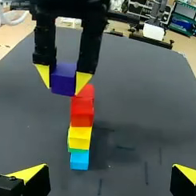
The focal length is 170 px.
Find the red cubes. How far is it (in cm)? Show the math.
Location: (82, 107)
Edges: (71, 105), (93, 105)
Size in the image = 93 − 71 = 22 px
True size ≈ 2.9 cm
Distance = focal length × true size / size in the image = 170 × 2.9 / 22 = 22.4 cm
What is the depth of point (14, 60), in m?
0.450
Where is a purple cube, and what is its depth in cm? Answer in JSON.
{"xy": [63, 78], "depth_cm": 19.3}
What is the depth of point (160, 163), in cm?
31.5
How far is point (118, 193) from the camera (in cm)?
26.1
